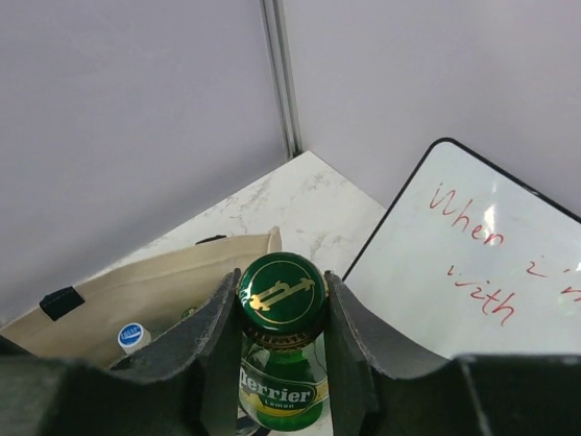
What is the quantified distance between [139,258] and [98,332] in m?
0.308

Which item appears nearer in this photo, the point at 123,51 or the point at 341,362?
the point at 341,362

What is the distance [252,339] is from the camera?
0.312ft

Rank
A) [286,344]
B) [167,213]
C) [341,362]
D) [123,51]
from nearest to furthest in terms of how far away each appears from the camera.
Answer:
[341,362]
[286,344]
[123,51]
[167,213]

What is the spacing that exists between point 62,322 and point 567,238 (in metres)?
0.563

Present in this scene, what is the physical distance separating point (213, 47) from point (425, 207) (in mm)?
459

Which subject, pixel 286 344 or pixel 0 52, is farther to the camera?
pixel 0 52

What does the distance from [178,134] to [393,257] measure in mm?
463

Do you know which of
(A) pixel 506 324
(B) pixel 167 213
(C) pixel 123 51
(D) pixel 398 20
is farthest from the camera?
(B) pixel 167 213

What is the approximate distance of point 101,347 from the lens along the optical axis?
1.676ft

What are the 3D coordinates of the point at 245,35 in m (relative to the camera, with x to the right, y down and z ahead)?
(-0.081, -0.329, 0.741)

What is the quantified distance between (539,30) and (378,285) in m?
0.362

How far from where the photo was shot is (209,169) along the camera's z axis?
2.857ft

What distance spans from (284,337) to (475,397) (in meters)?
0.090

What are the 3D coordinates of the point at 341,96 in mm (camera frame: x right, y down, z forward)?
(89, -212, 718)

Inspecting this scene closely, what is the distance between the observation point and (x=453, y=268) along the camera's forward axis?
0.514 m

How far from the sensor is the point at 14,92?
58.0cm

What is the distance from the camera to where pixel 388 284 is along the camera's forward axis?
1.907 feet

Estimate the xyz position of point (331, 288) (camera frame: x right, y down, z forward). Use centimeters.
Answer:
(1.3, 2.2, 12.6)

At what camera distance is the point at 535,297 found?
17.50 inches

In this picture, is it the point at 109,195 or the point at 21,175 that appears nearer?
the point at 21,175

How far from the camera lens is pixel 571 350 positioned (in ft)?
1.368

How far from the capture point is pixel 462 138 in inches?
21.10
